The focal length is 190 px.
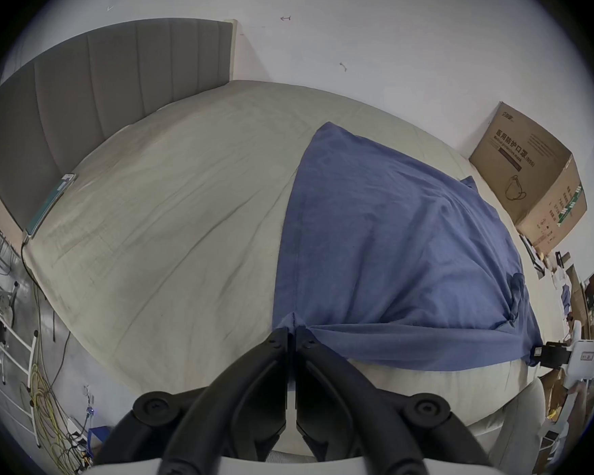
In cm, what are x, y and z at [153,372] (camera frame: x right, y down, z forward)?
(-11.3, 10.4, 9.7)

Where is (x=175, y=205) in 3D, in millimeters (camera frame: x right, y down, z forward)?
(-145, -40, 201)

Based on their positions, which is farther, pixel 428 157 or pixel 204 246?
pixel 428 157

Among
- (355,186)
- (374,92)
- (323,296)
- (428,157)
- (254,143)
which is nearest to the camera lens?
(323,296)

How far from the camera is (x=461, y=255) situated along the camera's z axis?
0.232m

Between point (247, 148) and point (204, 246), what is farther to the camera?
point (247, 148)

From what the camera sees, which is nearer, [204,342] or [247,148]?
[204,342]

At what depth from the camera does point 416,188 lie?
322mm

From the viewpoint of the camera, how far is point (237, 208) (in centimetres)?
21.4

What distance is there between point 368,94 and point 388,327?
1084 mm

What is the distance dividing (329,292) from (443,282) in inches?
6.22

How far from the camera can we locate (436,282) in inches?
7.52

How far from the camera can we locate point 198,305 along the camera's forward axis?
140 millimetres

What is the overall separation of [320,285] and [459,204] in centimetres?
38.0

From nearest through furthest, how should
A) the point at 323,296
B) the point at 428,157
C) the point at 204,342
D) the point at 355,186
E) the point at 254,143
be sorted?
the point at 204,342, the point at 323,296, the point at 355,186, the point at 254,143, the point at 428,157

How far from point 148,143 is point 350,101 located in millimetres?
849

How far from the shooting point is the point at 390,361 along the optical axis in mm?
136

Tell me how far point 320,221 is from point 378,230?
0.075 metres

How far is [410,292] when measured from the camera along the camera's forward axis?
18.2cm

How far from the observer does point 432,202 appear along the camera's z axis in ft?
0.933

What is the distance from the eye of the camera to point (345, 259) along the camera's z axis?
0.193 metres

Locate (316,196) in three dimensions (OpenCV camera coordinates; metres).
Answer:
(0.025, -0.053, 0.247)

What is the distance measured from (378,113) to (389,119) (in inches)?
2.93
